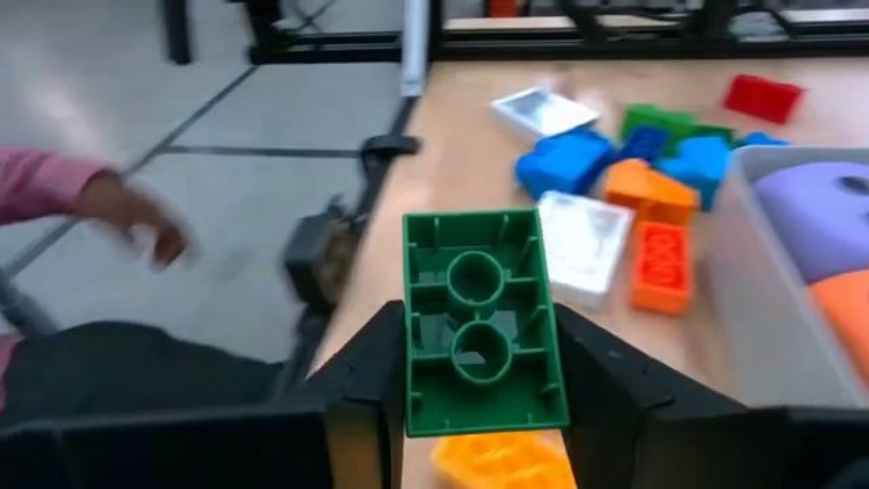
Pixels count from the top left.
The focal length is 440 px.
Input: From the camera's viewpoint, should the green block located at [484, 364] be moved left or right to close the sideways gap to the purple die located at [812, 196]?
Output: right
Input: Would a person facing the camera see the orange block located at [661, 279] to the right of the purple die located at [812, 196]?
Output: yes
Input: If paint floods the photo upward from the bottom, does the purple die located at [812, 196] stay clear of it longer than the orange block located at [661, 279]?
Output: yes
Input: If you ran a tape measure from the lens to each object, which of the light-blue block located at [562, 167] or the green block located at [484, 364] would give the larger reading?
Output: the light-blue block
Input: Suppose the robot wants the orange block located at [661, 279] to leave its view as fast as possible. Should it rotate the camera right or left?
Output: left
